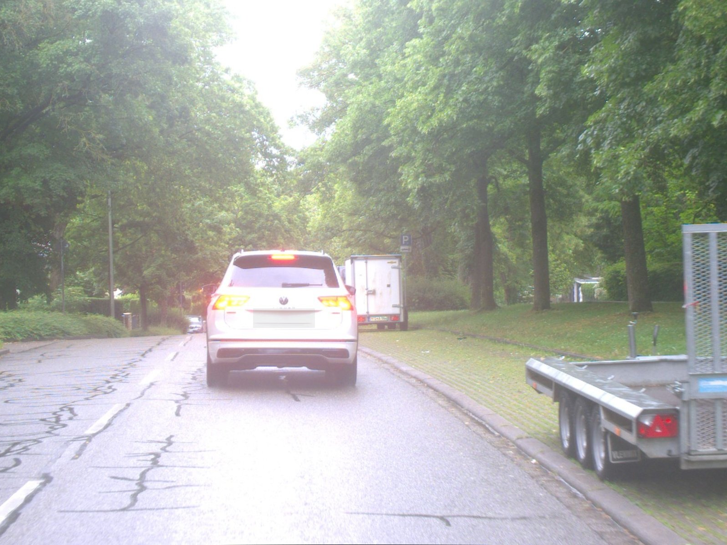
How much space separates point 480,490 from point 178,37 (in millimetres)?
35861

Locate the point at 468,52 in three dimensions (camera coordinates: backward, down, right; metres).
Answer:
(-27.30, -3.82, 1.85)

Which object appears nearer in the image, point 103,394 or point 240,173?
point 103,394

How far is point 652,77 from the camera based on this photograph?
21591 mm

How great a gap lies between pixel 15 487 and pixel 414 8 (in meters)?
27.3

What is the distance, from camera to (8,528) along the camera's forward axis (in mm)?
8654

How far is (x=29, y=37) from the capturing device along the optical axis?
149 feet

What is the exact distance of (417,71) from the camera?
3099 cm

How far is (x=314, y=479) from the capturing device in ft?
34.7

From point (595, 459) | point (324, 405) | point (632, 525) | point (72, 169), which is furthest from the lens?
point (72, 169)

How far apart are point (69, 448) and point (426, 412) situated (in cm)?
463

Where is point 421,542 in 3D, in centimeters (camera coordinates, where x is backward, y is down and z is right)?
(-834, 144, 31)

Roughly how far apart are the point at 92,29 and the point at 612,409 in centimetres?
4350

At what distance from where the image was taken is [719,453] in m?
9.18

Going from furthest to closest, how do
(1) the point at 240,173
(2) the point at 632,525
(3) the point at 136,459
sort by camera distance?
(1) the point at 240,173 → (3) the point at 136,459 → (2) the point at 632,525

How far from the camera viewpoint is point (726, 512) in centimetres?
898

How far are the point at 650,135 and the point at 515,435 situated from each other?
32.9 ft

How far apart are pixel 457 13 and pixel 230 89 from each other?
80.6ft

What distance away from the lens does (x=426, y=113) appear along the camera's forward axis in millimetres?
27892

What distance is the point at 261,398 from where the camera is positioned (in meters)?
17.2

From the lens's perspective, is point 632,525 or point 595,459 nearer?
point 632,525

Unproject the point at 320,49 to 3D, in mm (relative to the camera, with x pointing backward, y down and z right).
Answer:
(-67389, -9585, -1881)

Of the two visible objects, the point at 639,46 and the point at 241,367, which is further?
the point at 639,46
